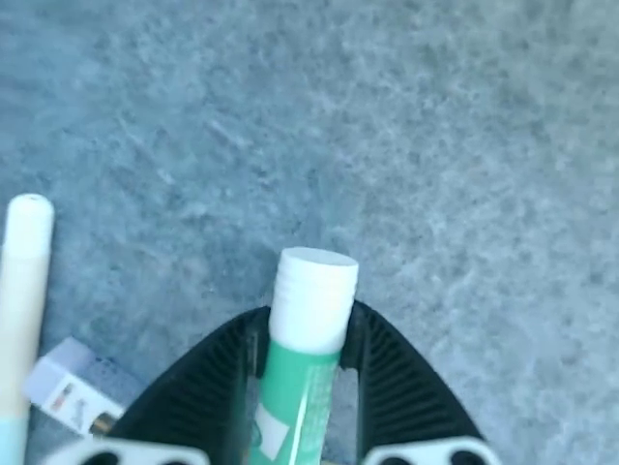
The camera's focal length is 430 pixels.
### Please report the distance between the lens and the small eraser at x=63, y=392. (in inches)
About 5.1 inches.

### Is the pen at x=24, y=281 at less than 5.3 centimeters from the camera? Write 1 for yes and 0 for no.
0

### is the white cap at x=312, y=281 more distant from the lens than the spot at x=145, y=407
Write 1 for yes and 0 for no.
1

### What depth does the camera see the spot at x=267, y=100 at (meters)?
About 0.124 meters.

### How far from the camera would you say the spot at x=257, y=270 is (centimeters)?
About 13.5 centimeters.

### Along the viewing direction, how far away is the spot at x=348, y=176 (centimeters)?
About 12.8 centimeters.

